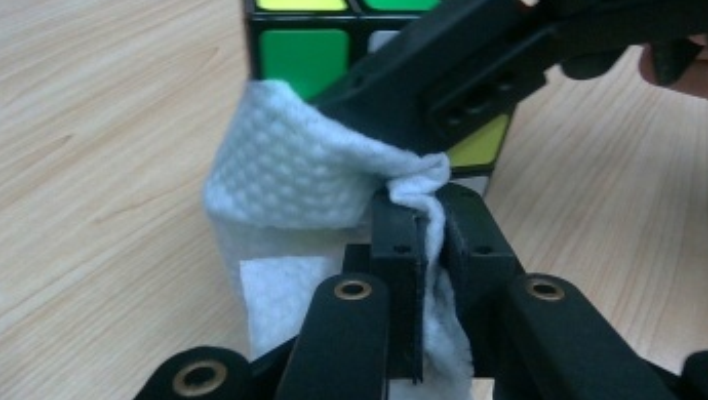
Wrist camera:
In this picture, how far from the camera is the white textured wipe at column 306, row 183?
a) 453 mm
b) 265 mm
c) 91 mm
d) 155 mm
c
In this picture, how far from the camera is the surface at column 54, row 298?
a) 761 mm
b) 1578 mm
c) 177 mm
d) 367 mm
c
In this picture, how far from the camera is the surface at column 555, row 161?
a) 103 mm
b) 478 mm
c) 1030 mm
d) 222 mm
d
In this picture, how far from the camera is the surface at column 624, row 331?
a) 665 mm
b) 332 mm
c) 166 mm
c
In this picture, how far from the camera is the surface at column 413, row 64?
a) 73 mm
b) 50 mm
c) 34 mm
a
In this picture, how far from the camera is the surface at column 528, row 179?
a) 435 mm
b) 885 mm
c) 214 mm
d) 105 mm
c
